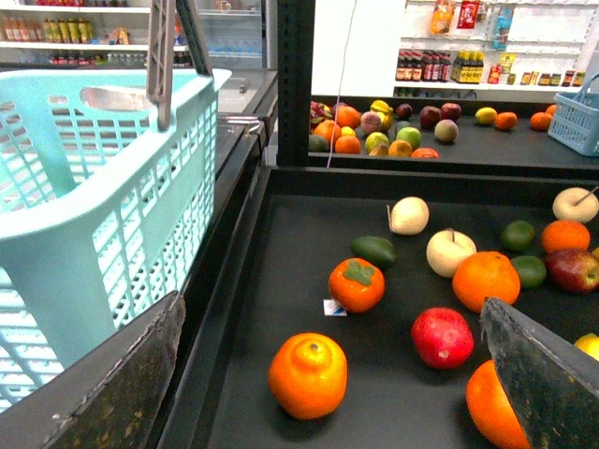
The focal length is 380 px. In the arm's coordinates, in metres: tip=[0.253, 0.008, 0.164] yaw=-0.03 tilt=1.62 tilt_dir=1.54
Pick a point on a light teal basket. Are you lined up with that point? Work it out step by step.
Light teal basket: pixel (107, 195)
Spot straight below the gripper: below the picture
Offset right in the picture ≈ -0.109 m
Offset up in the picture ≈ 0.101 m
Picture right, in the arm's axes = (cos(yaw), sin(yaw)) = (cos(-0.03), sin(-0.03)) = (1.000, -0.030)
Picture up, in the arm's axes = (-sin(yaw), cos(yaw)) = (0.030, 1.000)
Move = offset right × picture right + offset up × picture up = -0.109 × (1.000, -0.030) + 0.101 × (0.030, 1.000) = (-0.106, 0.104) m
Target = tip + move = (0.253, 0.008) + (-0.106, 0.104) = (0.147, 0.112) m
Distance to move = √((-0.106)² + 0.104²) = 0.148 m
Lined up (within 0.02 m)? 0.148 ≥ 0.02, so no
